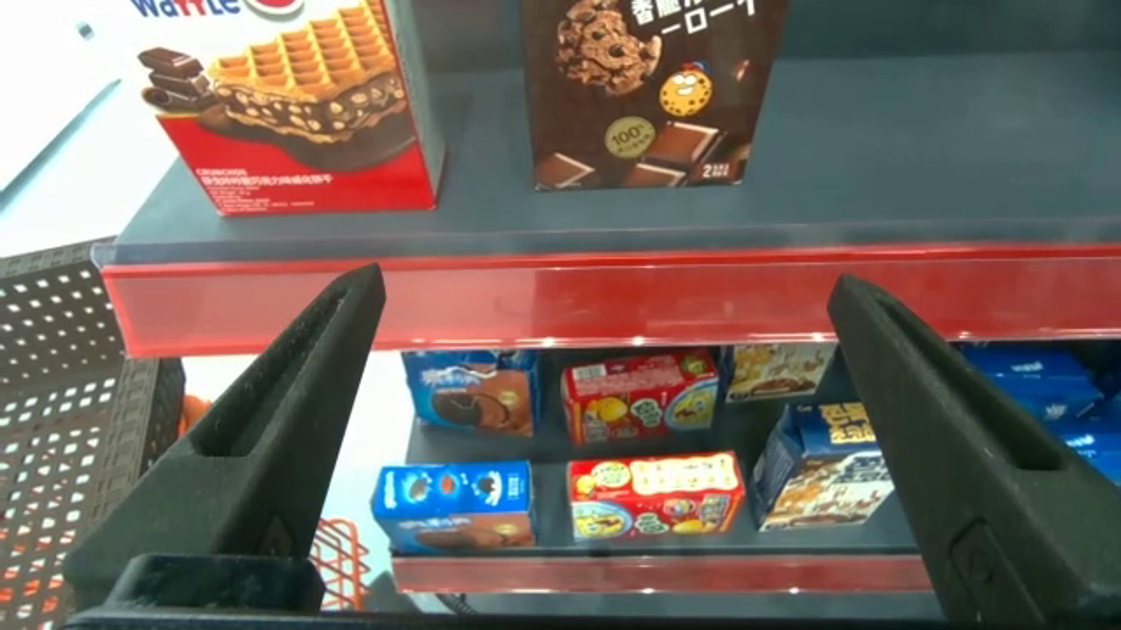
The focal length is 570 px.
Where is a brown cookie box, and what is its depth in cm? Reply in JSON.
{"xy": [648, 88], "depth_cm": 20.9}
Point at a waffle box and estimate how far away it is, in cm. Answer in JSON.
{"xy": [288, 97], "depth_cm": 20.2}
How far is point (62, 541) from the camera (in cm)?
28.9
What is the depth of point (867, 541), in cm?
53.0
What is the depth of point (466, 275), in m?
0.229
